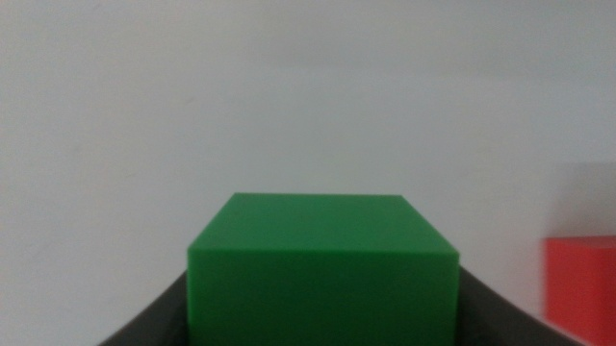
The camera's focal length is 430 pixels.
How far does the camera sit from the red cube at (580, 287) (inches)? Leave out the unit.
8.8
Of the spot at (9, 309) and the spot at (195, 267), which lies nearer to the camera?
spot at (195, 267)
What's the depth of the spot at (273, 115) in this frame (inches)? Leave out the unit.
10.6
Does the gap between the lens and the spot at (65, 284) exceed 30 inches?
No.
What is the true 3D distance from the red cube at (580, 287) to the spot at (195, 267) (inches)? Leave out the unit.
8.5
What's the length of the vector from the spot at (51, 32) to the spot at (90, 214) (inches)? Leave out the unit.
4.6
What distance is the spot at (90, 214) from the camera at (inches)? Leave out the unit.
10.4
